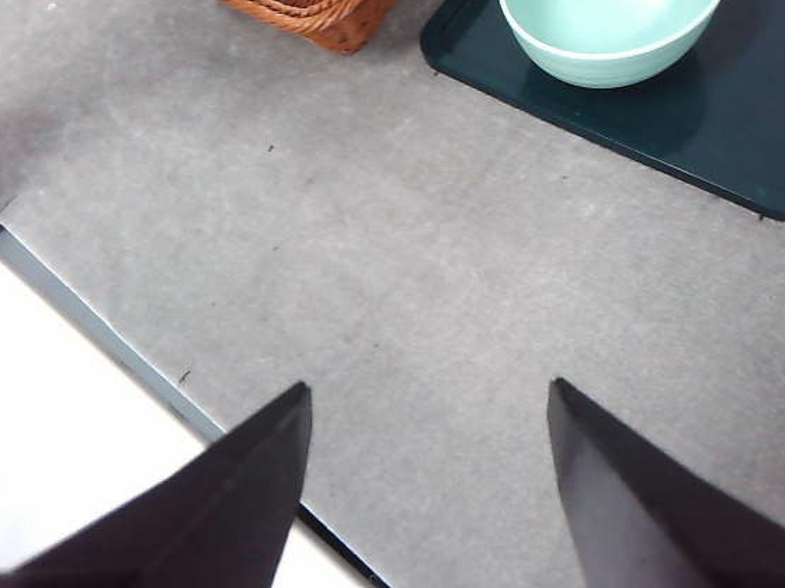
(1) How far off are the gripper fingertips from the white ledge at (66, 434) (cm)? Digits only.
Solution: 34.2
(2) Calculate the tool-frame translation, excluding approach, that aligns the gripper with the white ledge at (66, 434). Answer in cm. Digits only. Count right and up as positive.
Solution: -21.5, -16.7
